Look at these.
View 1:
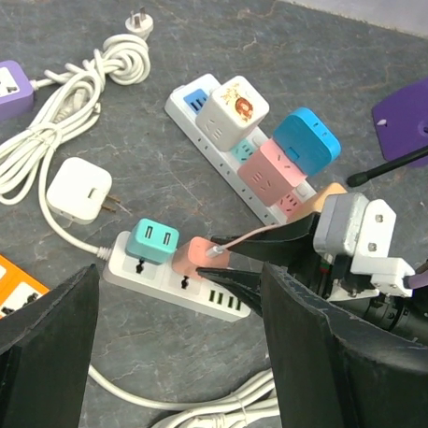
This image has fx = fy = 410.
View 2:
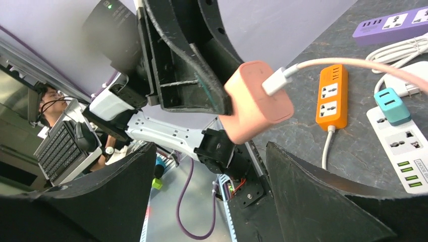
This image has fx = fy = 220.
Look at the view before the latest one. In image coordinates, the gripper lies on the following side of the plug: right.
